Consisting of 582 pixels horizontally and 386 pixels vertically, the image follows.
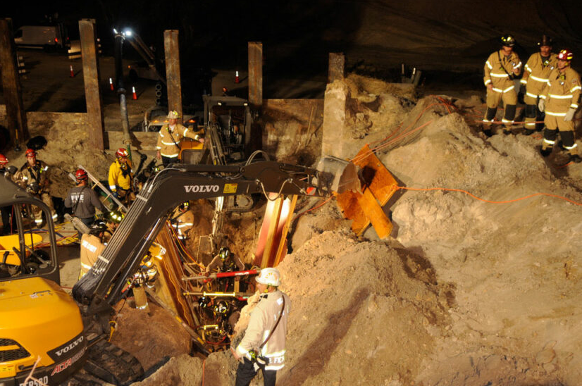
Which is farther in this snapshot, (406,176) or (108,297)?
(406,176)

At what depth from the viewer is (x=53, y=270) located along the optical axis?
5579 mm

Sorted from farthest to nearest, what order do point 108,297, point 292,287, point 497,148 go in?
point 497,148 → point 292,287 → point 108,297

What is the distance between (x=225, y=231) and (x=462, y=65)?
15375 mm

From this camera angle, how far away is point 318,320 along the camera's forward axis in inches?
261

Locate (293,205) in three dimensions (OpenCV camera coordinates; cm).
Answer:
(4, 21, 909)

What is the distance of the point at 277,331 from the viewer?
5404 mm

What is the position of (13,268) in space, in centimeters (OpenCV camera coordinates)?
(-301, 81, 571)

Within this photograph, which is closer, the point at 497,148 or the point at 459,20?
the point at 497,148

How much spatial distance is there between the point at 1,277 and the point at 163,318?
283 centimetres

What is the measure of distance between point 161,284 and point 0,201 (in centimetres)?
305

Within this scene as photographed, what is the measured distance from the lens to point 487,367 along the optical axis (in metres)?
5.74

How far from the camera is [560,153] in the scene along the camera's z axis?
368 inches

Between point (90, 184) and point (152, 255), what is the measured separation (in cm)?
509

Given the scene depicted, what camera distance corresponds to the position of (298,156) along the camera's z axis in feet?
45.6

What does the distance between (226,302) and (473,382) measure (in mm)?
3857

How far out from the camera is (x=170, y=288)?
7755 millimetres

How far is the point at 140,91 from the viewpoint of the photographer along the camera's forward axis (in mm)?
18370

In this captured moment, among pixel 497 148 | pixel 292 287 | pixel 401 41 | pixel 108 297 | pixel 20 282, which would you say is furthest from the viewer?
pixel 401 41

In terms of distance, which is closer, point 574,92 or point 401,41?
point 574,92

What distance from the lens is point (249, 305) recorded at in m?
7.46

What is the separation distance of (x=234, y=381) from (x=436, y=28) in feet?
86.8

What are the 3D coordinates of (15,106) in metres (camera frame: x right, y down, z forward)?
(-6.87, -2.15, 13.09)
